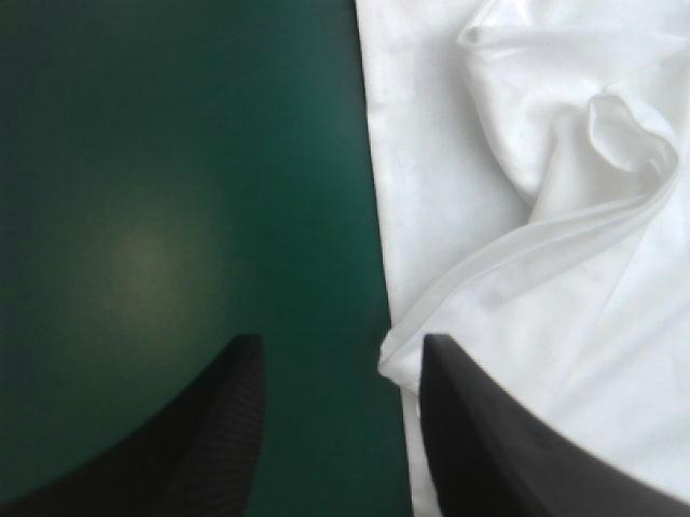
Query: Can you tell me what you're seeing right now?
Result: I see a rumpled, partly folded white cloth lying on a smooth dark green surface, with my dark gripper fingers at the bottom.
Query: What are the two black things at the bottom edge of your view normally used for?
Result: Gripping and holding objects
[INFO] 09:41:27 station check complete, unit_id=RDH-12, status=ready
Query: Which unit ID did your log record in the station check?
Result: RDH-12
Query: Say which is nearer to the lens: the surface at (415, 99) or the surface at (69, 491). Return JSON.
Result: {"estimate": "surface at (69, 491)"}
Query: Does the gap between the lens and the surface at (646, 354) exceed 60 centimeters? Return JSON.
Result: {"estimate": false}
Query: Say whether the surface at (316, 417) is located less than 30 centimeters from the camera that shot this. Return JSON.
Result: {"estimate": true}
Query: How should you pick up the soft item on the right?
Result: Pinch a raised fold gently and lift it slowly so it doesn't snag.
